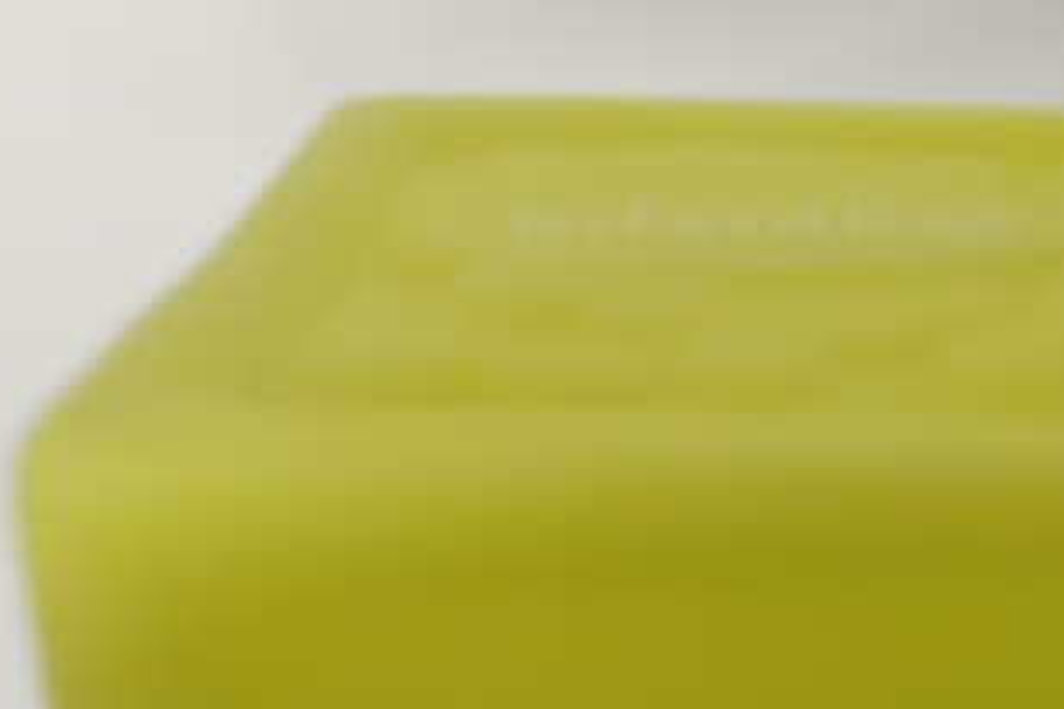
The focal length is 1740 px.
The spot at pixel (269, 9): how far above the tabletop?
0.000 m

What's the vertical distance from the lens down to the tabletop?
0.305 m

